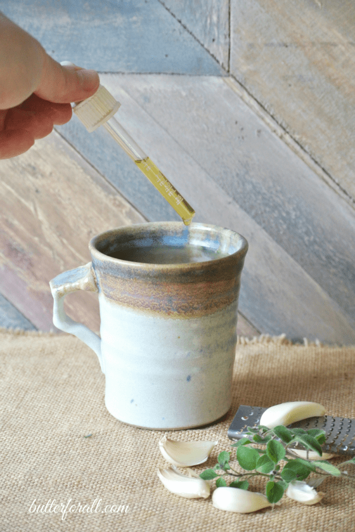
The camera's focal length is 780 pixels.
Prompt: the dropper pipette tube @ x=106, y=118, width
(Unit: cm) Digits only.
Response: 0.8

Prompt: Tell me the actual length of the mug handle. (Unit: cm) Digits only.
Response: 6.0

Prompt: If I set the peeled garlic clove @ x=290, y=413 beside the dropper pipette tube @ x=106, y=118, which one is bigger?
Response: dropper pipette tube

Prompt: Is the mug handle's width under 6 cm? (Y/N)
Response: Y.

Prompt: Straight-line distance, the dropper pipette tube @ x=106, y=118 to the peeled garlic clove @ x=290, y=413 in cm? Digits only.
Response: 18.3

